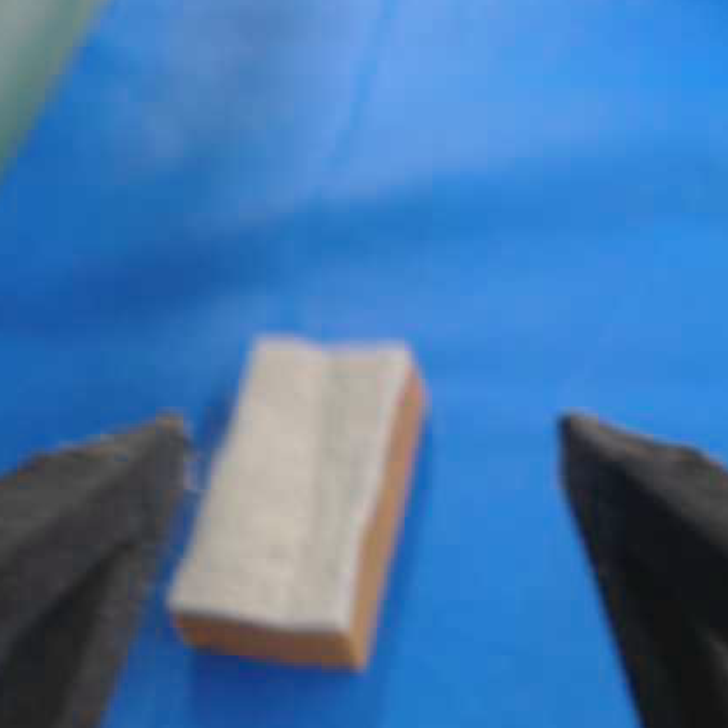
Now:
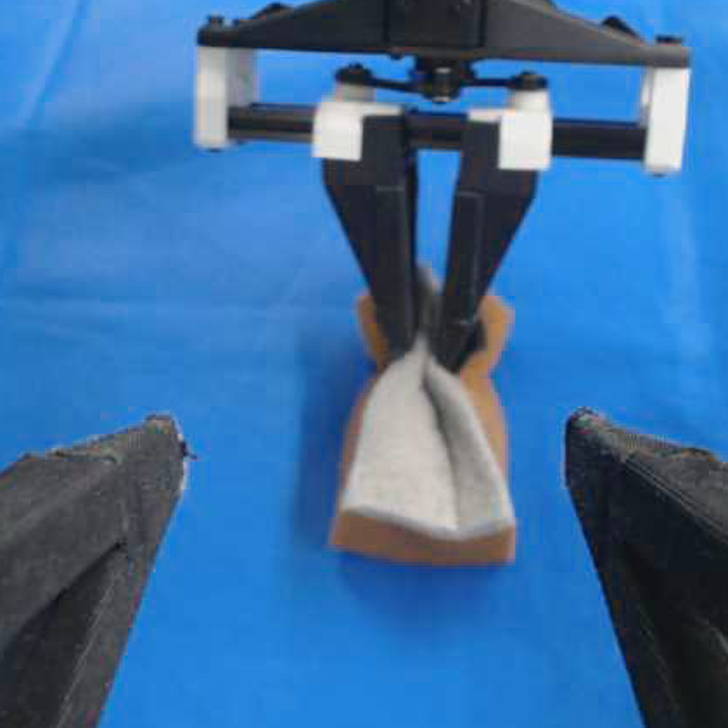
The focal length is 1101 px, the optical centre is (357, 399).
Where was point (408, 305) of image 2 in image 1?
moved
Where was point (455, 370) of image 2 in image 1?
moved
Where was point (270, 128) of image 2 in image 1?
moved
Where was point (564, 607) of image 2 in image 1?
out of view
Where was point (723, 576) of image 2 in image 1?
on the gripper
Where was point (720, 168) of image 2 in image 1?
out of view
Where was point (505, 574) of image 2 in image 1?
out of view
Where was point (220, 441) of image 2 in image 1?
[497, 500]
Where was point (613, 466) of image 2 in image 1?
on the gripper
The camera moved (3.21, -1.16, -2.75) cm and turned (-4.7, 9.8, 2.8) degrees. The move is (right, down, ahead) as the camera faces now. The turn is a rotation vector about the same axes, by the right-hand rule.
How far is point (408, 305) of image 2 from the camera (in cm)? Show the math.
In image 1: it moved, so can't triangulate
Estimated depth ≈ 33.3 cm
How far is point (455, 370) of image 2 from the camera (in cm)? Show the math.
In image 1: it moved, so can't triangulate
Estimated depth ≈ 34.1 cm
